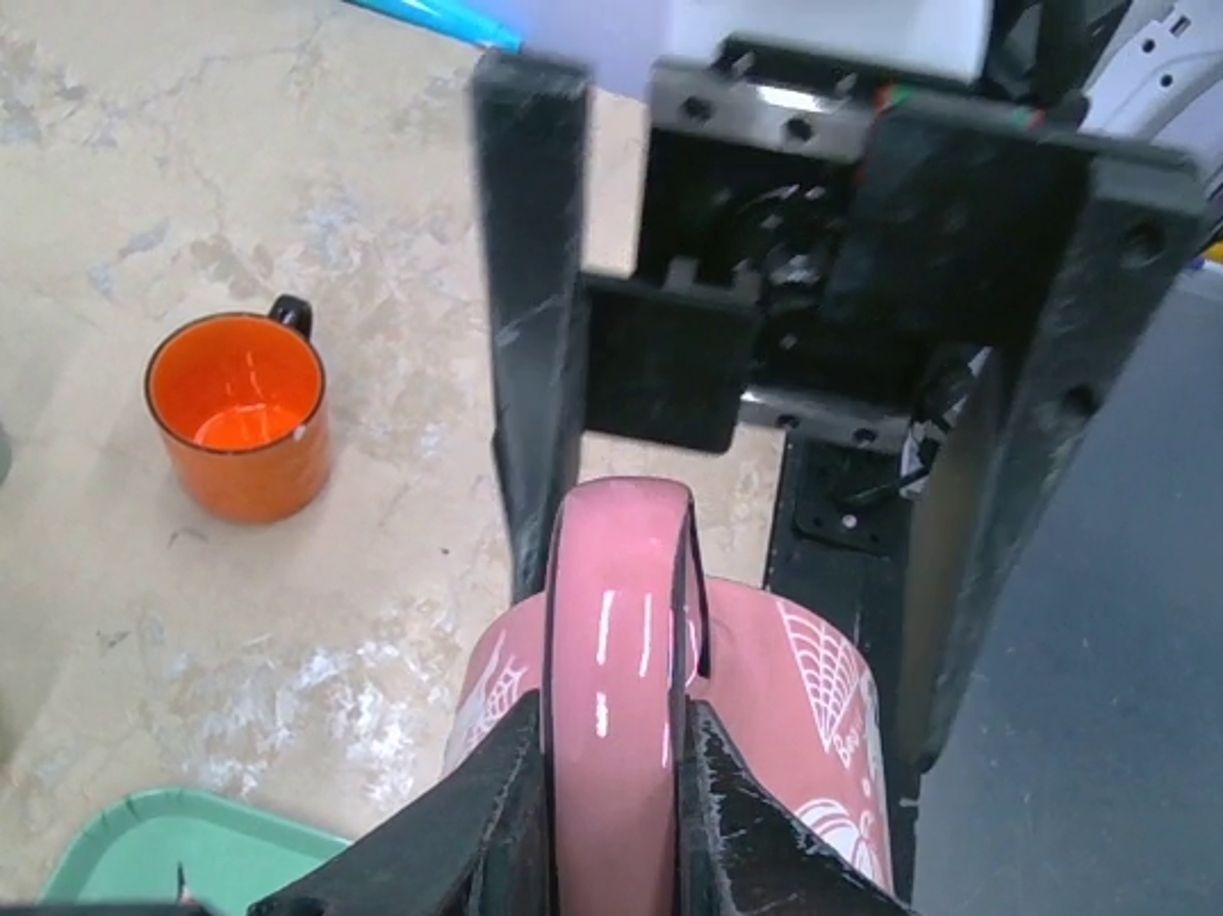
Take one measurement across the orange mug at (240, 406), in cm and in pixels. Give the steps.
True span ≈ 11.3 cm
Edges: (220, 315), (265, 520)
Span in pixels = √((265 - 220)² + (520 - 315)²) = 210 px
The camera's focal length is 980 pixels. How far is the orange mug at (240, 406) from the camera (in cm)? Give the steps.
Depth = focal length × true span / span in pixels = 980 × 11.3 / 210 = 52.7 cm
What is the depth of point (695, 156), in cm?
20.0
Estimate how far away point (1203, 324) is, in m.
0.839
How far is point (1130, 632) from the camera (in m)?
0.674
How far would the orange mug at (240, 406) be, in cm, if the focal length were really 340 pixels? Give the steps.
Depth = focal length × true span / span in pixels = 340 × 11.3 / 210 = 18.3 cm
